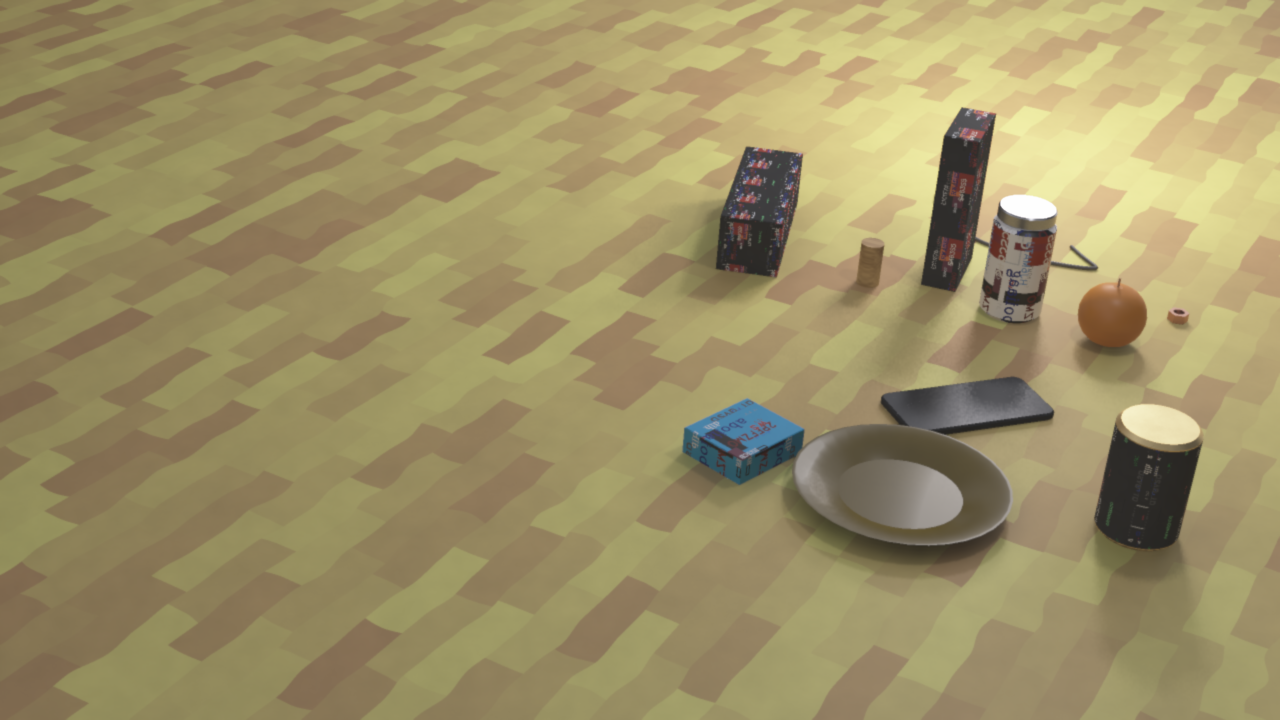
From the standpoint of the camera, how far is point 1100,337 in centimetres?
186.7

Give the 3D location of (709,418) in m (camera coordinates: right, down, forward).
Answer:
(0.064, 0.054, 1.660)

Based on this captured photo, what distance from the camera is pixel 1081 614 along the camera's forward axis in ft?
4.840

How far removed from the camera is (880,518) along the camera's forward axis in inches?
61.97

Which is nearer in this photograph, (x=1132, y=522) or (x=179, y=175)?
(x=1132, y=522)

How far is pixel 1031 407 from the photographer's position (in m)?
1.753

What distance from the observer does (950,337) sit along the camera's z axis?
6.197ft

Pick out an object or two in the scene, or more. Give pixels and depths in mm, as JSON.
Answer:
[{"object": "plate", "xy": [902, 484], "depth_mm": 1625}]

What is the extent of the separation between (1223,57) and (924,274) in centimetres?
102.7

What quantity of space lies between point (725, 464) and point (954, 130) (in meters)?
0.525

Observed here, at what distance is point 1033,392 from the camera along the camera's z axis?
1.780 metres

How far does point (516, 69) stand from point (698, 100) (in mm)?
266

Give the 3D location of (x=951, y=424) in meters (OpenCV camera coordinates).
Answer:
(0.298, 0.062, 1.715)

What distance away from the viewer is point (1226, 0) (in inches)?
118.56

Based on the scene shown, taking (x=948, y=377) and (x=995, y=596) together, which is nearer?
(x=995, y=596)

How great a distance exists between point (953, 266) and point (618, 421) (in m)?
0.483

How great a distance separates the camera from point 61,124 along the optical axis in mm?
2244

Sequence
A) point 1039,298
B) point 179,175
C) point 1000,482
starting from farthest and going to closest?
point 179,175 > point 1039,298 > point 1000,482
